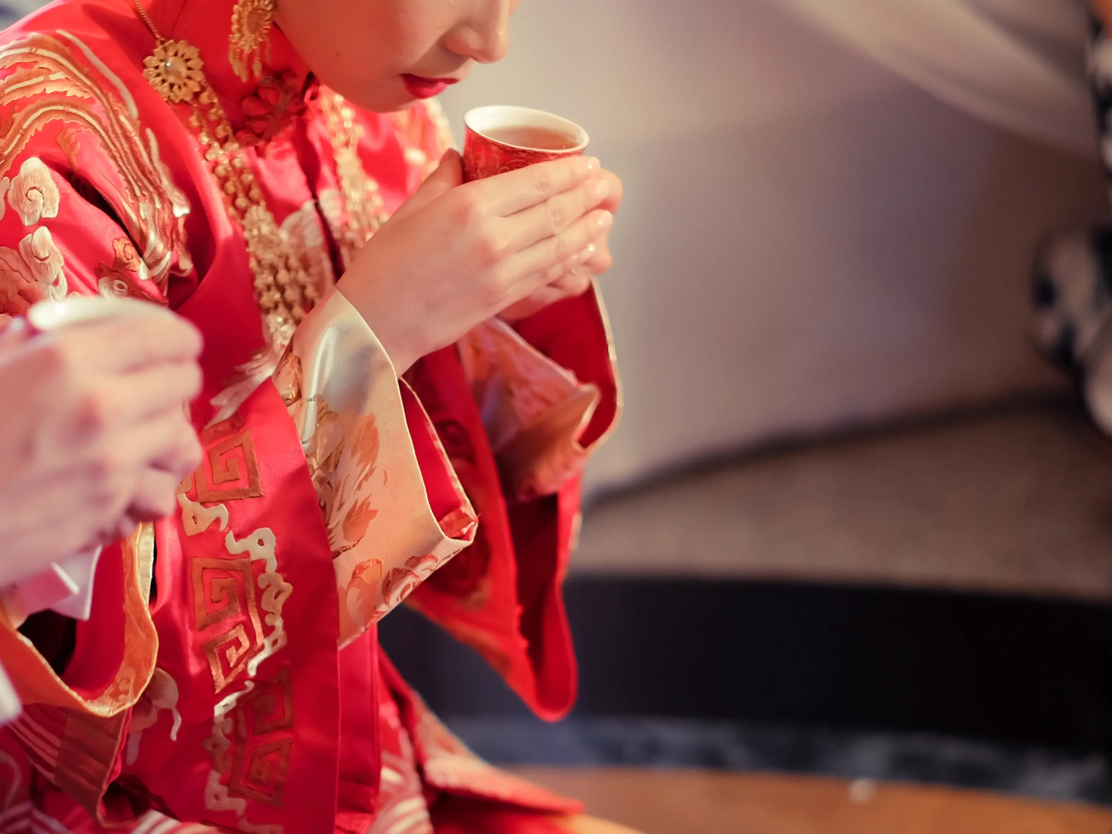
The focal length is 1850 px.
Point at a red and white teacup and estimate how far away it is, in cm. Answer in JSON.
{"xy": [517, 140], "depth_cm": 98.8}
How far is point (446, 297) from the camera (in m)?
0.931
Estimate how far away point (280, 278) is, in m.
1.019
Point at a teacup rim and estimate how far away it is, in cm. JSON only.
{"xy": [527, 118], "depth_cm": 98.5}
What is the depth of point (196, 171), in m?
0.982
